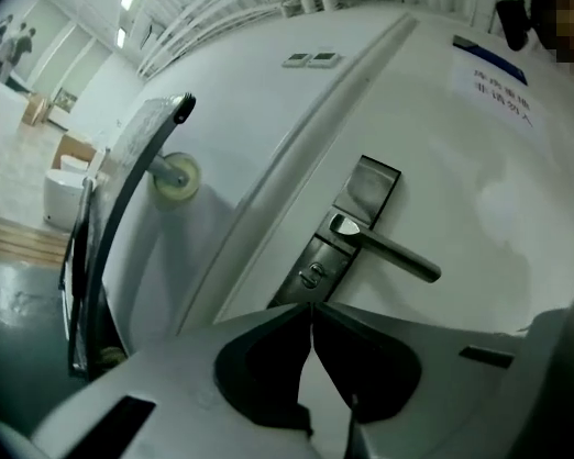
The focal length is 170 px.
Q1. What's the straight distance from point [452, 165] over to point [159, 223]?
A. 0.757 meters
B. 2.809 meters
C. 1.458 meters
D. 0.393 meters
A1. A. 0.757 meters

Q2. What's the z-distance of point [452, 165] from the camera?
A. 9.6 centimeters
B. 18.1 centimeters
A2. B. 18.1 centimeters

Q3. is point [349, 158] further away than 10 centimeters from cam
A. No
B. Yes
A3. B. Yes

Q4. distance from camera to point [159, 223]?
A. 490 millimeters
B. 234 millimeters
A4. A. 490 millimeters

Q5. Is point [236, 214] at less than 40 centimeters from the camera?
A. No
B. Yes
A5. B. Yes

